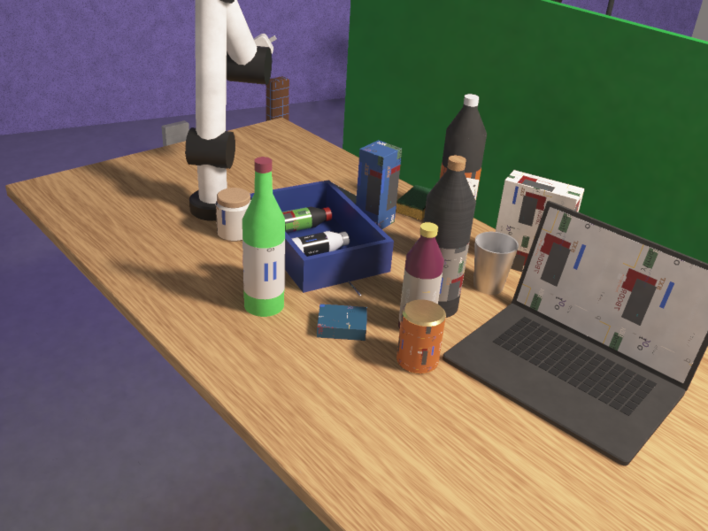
**Question:** The jar at pixel (x=231, y=212) vs the can at pixel (x=420, y=336): how much deeper into the scene is the first? (Unit: m)
**Answer:** 0.34 m

**Question:** In terms of depth, which comes first from the camera: the point at (x=34, y=368) or the laptop at pixel (x=595, y=333)?
**Answer:** the laptop at pixel (x=595, y=333)

**Question:** For this image, determine the depth of the point at (x=209, y=33). (Unit: m)
**Answer:** 1.49 m

**Question:** If I'm looking through this camera, how far away is the cup at pixel (x=493, y=263)? (Unit: m)
**Answer:** 1.42 m

**Question:** Please determine whether the point at (x=9, y=514) is closer to the camera than the point at (x=610, y=443). (Y/N)
**Answer:** N

